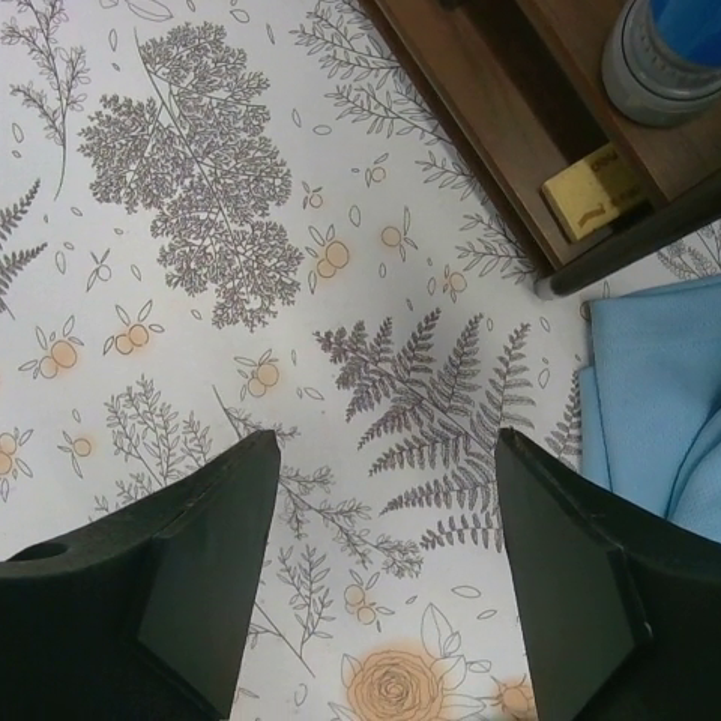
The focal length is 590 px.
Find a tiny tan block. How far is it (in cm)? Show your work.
Position in the image: (595, 191)
Endpoints: (576, 164), (610, 221)
Size in the image = √((610 − 576)² + (221 − 164)²) = 66 px
Physical size ≈ 2.1 cm
Distance = focal length × physical size / size in the image = 590 × 2.1 / 66 = 18.8 cm
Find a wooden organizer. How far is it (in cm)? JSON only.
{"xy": [505, 71], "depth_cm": 19.6}
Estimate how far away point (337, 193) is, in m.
0.249
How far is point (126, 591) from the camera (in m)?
0.066
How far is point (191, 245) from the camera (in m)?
0.256
